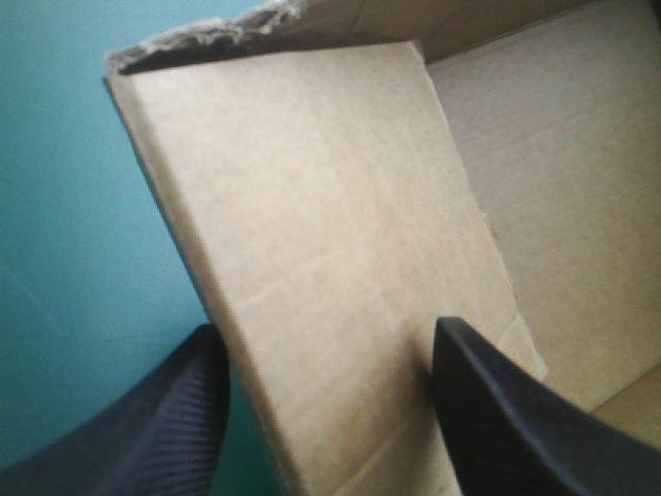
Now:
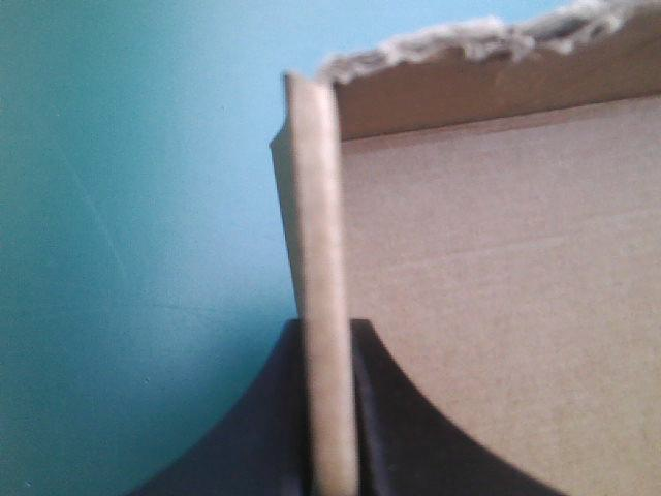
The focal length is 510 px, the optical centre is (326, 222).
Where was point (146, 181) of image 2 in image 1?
[64, 234]
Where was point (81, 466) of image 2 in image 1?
out of view
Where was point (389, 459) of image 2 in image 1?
on the gripper
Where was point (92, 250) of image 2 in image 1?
[26, 309]
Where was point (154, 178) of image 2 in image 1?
[72, 229]
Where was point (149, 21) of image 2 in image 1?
[33, 86]
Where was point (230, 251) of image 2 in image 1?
[161, 280]
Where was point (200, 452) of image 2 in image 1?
on the gripper
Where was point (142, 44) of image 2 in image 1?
[31, 109]
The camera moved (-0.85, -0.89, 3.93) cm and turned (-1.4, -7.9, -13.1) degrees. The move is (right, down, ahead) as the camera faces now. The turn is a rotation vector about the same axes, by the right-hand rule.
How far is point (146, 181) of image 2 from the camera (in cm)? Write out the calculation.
In image 1: (64, 234)
Lens distortion: small
With the camera's turn undone = (64, 234) rotated by (1.4, 7.9, 13.1) degrees = (152, 173)
Parallax in y = 173 - 181 = -8 px, too small to triangulate
Estimated depth ≈ 32.1 cm
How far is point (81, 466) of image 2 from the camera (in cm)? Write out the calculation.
In image 1: out of view, so can't triangulate
Estimated depth ≈ 27.2 cm
